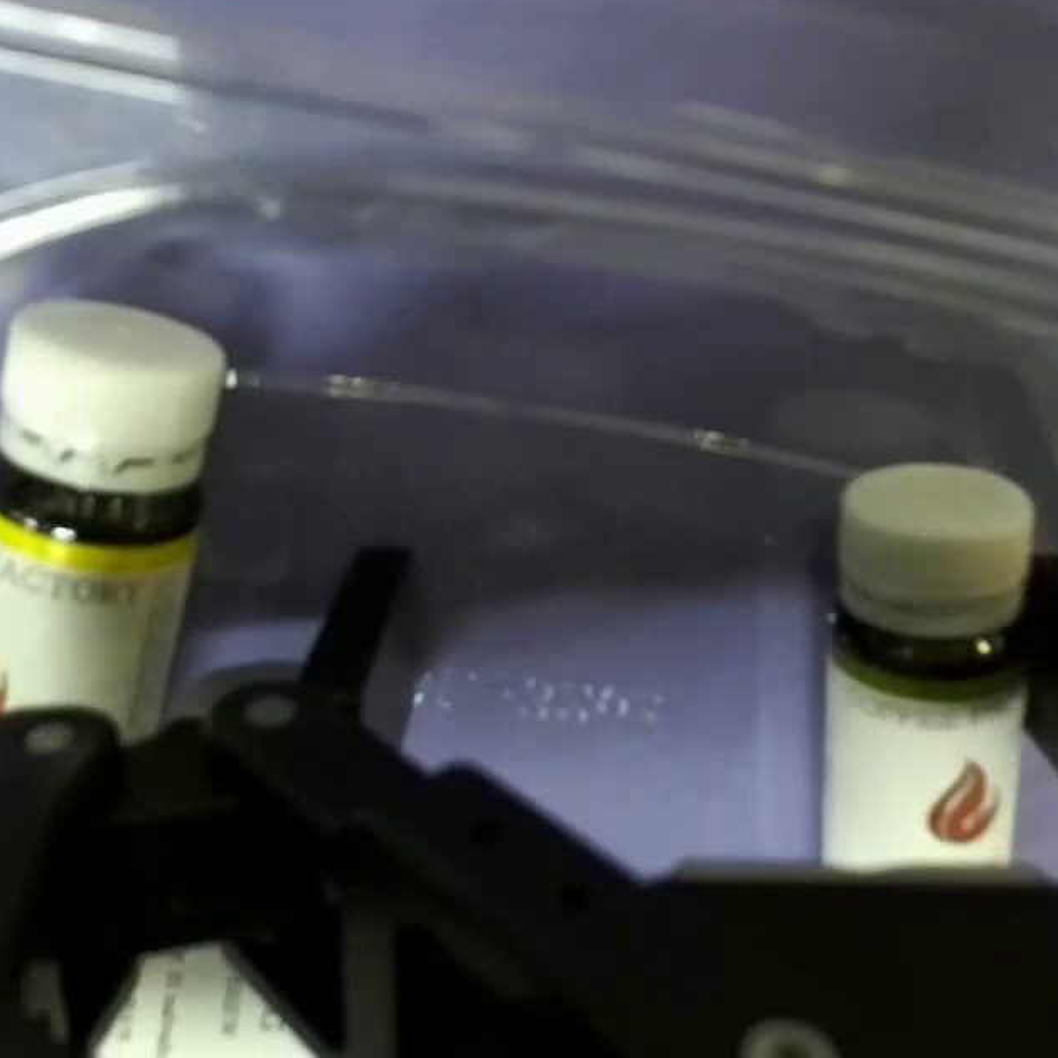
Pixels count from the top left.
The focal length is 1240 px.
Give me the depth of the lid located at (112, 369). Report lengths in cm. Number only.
12.3
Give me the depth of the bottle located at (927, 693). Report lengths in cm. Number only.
14.9
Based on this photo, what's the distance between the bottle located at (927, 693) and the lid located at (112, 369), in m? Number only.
0.101
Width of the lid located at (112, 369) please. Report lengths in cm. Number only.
2.1
